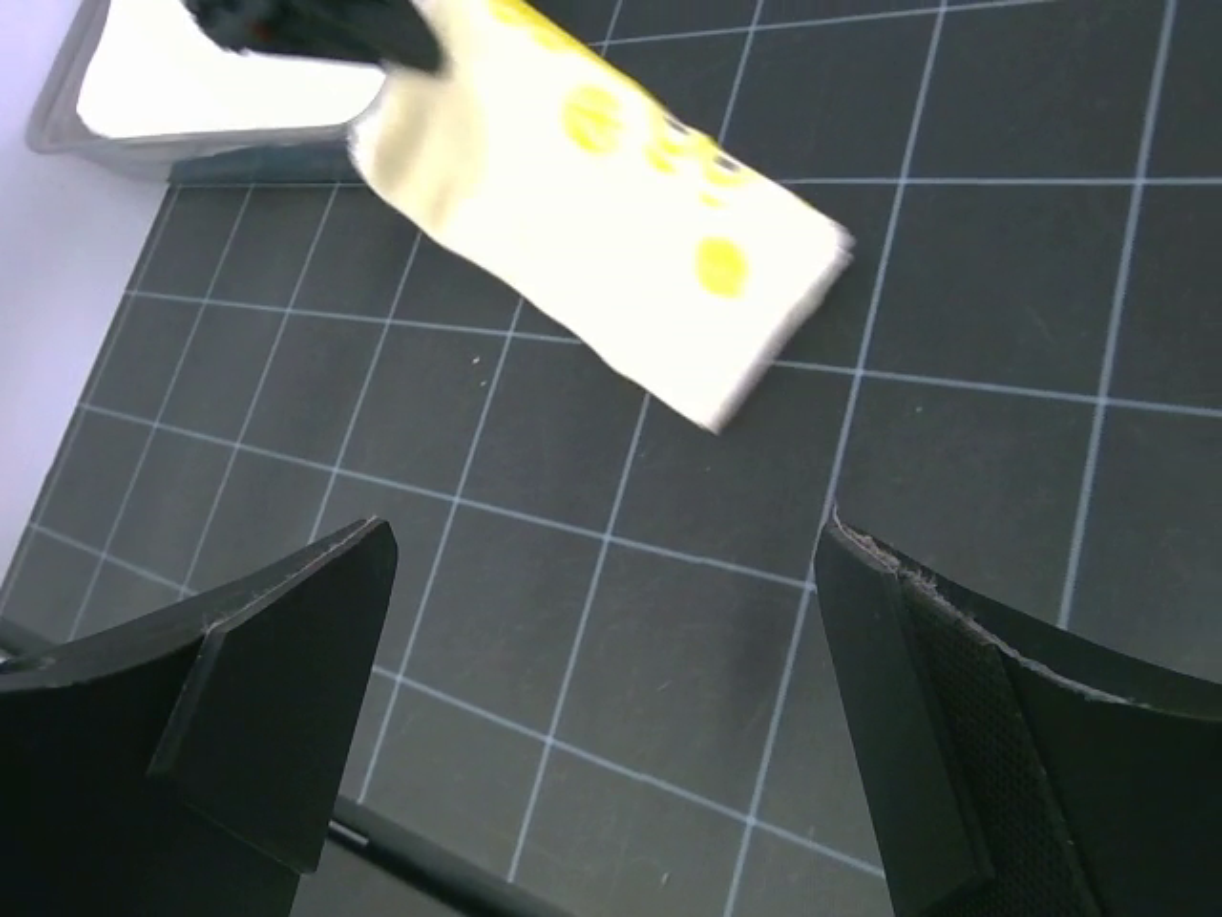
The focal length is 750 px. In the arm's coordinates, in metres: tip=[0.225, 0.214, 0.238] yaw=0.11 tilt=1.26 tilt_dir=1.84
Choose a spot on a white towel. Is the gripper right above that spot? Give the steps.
White towel: at (527, 157)
Where the gripper would land: (821, 649)
Gap right in the picture ~ -0.108 m
Gap up in the picture ~ 0.241 m
Picture right, in the arm's axes = (cos(yaw), sin(yaw)) = (cos(0.11), sin(0.11)) = (0.994, 0.110)
Picture up, in the arm's axes = (-sin(yaw), cos(yaw)) = (-0.110, 0.994)
Move = gap right * picture right + gap up * picture up = -0.108 * (0.994, 0.110) + 0.241 * (-0.110, 0.994) = (-0.134, 0.228) m
Goal = tip + move = (0.225, 0.214) + (-0.134, 0.228) = (0.091, 0.442) m
Length of the move = sqrt((-0.134)**2 + 0.228**2) = 0.264 m
Lined up (within 0.02 m)? 0.264 >= 0.02, so no
